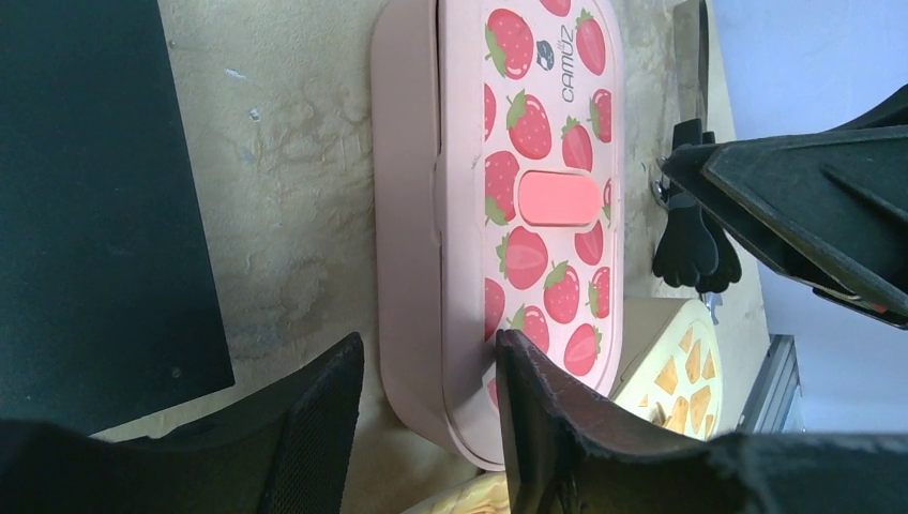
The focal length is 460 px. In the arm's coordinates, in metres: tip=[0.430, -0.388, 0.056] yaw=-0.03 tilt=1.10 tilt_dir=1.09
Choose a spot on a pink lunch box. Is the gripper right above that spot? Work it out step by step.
Pink lunch box: at (499, 75)
Spot straight below the gripper: (436, 336)
Error right in the picture ≈ 0.009 m
Error up in the picture ≈ 0.083 m
Picture right, in the arm's axes = (cos(yaw), sin(yaw)) = (cos(-0.03), sin(-0.03)) = (1.000, -0.030)
Picture up, in the arm's axes = (-sin(yaw), cos(yaw)) = (0.030, 1.000)
Move = error right × picture right + error up × picture up = 0.009 × (1.000, -0.030) + 0.083 × (0.030, 1.000) = (0.011, 0.083) m
Goal = tip + move = (0.430, -0.388) + (0.011, 0.083) = (0.441, -0.305) m
Length of the move = √(0.011² + 0.083²) = 0.084 m
Lined up (within 0.02 m)? 0.084 ≥ 0.02, so no
